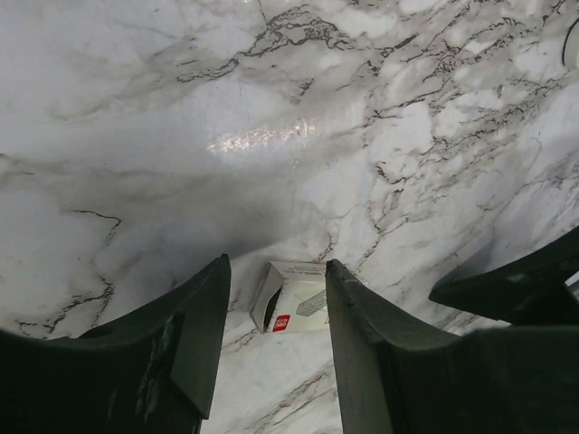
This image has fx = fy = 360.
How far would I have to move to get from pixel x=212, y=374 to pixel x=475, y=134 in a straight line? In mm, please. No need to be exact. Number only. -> 191
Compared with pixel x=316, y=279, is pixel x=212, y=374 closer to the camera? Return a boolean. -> True
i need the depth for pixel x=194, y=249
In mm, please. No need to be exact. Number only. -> 141
